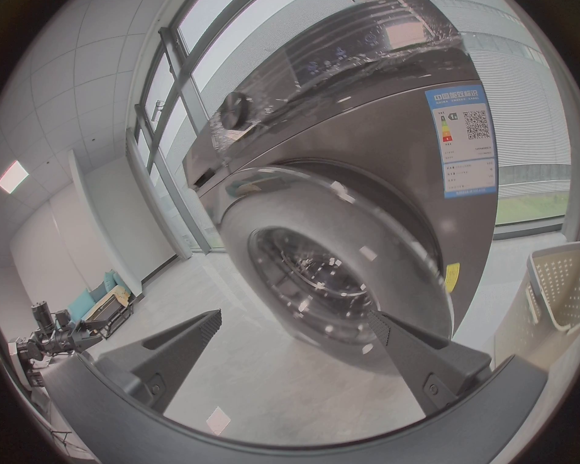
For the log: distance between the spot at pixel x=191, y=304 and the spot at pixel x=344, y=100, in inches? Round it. 68 in.
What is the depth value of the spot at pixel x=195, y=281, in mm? 1711 mm.
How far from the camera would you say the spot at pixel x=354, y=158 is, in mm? 161 mm.
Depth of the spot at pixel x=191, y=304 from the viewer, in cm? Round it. 129 cm.
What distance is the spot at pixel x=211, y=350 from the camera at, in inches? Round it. 29 in.
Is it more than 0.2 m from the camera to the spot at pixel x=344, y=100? No.
